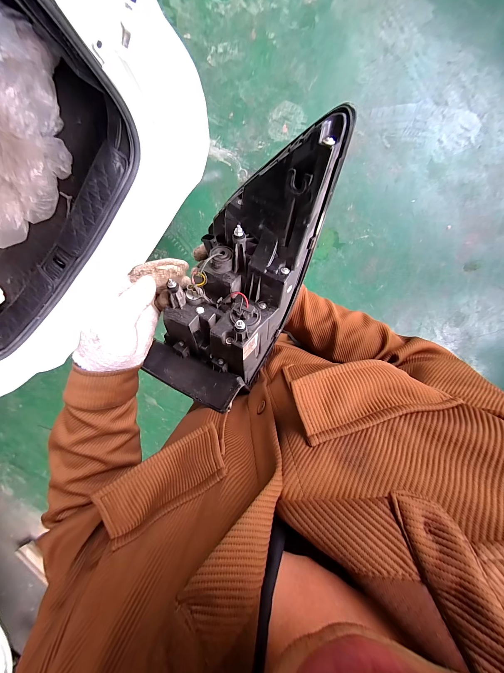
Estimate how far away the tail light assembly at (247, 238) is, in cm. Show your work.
Edge pixels: (345, 102), (182, 394)
Real span ≈ 41.1 cm
Span in the image = √((345 − 182)² + (394 − 102)²) = 334 px
Focal length ≈ 240 px
Depth = focal length × real span / span in the image = 240 × 41.1 / 334 = 29.5 cm
